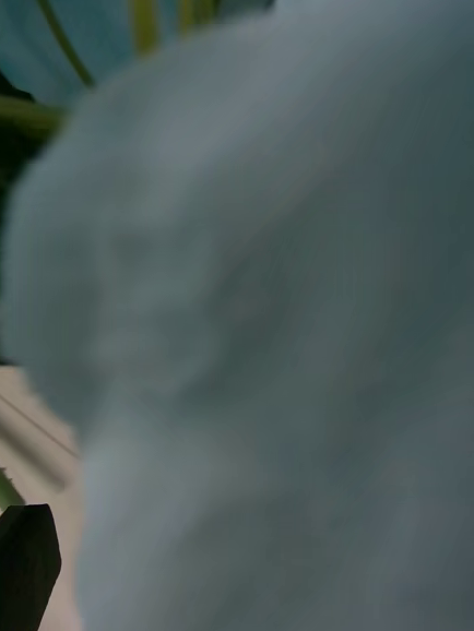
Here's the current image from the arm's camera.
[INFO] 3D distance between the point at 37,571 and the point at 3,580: 1.6 cm.
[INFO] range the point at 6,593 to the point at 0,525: 1.3 cm.
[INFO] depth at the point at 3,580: 8.4 cm.
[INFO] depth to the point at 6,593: 8.5 cm.
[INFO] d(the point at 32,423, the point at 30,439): 0.6 cm.
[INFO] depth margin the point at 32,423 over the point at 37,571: 2.4 cm.
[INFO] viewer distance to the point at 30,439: 12.5 cm.
